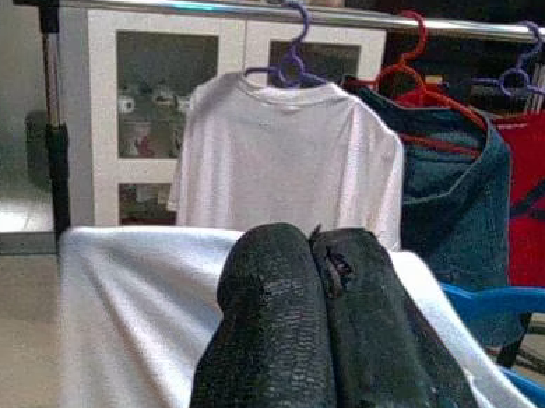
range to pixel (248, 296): 7 centimetres.
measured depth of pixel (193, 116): 85 centimetres.
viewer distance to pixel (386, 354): 6 centimetres.
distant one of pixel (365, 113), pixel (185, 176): Pixel (185, 176).
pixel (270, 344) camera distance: 6 centimetres.
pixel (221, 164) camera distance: 86 centimetres.
